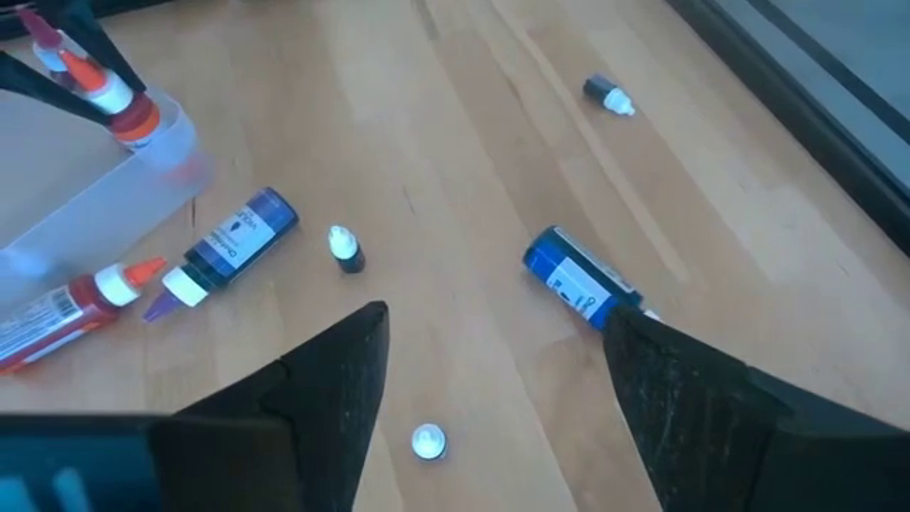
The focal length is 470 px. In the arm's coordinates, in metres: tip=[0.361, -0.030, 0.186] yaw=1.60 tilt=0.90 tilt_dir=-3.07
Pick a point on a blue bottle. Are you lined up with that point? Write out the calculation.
Blue bottle: at (586, 283)
Going straight down, the gripper lands at: (491, 454)
Gap right in the image ≈ 0.063 m
Gap up in the image ≈ 0.094 m
Image right, in the arm's axes = (cos(yaw), sin(yaw)) = (cos(1.60), sin(1.60)) = (-0.029, 1.000)
Image up, in the arm's axes = (-sin(yaw), cos(yaw)) = (-1.000, -0.029)
Move = gap right * image right + gap up * image up = 0.063 * (-0.029, 1.000) + 0.094 * (-1.000, -0.029) = (-0.096, 0.060) m
Goal = tip + move = (0.361, -0.030) + (-0.096, 0.060) = (0.265, 0.030) m
Length of the move = sqrt((-0.096)^2 + 0.060^2) = 0.113 m
Lined up (within 0.02 m)? 0.113 >= 0.02, so no
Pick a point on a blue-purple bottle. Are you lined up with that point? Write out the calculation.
Blue-purple bottle: at (250, 229)
Going straight down, the gripper lands at: (491, 454)
Gap right in the image ≈ -0.161 m
Gap up in the image ≈ 0.141 m
Image right, in the arm's axes = (cos(yaw), sin(yaw)) = (cos(1.60), sin(1.60)) = (-0.029, 1.000)
Image up, in the arm's axes = (-sin(yaw), cos(yaw)) = (-1.000, -0.029)
Move = gap right * image right + gap up * image up = -0.161 * (-0.029, 1.000) + 0.141 * (-1.000, -0.029) = (-0.136, -0.165) m
Goal = tip + move = (0.361, -0.030) + (-0.136, -0.165) = (0.225, -0.195) m
Length of the move = sqrt((-0.136)^2 + (-0.165)^2) = 0.214 m
Lined up (within 0.02 m)? 0.214 >= 0.02, so no
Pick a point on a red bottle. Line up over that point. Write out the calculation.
Red bottle: at (77, 307)
Going straight down, the gripper lands at: (491, 454)
Gap right in the image ≈ -0.267 m
Gap up in the image ≈ 0.085 m
Image right, in the arm's axes = (cos(yaw), sin(yaw)) = (cos(1.60), sin(1.60)) = (-0.029, 1.000)
Image up, in the arm's axes = (-sin(yaw), cos(yaw)) = (-1.000, -0.029)
Move = gap right * image right + gap up * image up = -0.267 * (-0.029, 1.000) + 0.085 * (-1.000, -0.029) = (-0.077, -0.269) m
Goal = tip + move = (0.361, -0.030) + (-0.077, -0.269) = (0.284, -0.299) m
Length of the move = sqrt((-0.077)^2 + (-0.269)^2) = 0.280 m
Already lined up (within 0.02 m)? 0.280 >= 0.02, so no
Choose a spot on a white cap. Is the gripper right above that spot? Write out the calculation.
White cap: at (178, 282)
Going straight down, the gripper lands at: (491, 454)
Gap right in the image ≈ -0.204 m
Gap up in the image ≈ 0.102 m
Image right, in the arm's axes = (cos(yaw), sin(yaw)) = (cos(1.60), sin(1.60)) = (-0.029, 1.000)
Image up, in the arm's axes = (-sin(yaw), cos(yaw)) = (-1.000, -0.029)
Move = gap right * image right + gap up * image up = -0.204 * (-0.029, 1.000) + 0.102 * (-1.000, -0.029) = (-0.096, -0.207) m
Goal = tip + move = (0.361, -0.030) + (-0.096, -0.207) = (0.265, -0.237) m
Length of the move = sqrt((-0.096)^2 + (-0.207)^2) = 0.228 m
Lined up (within 0.02 m)? 0.228 >= 0.02, so no
